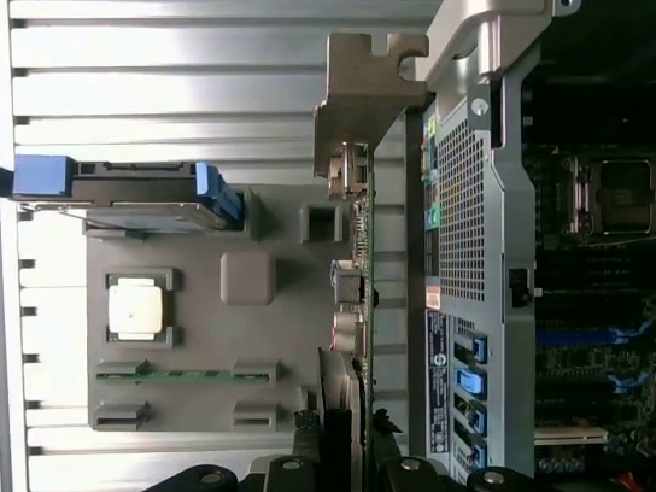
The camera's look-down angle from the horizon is 87 degrees.
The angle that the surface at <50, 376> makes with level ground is 0 degrees.
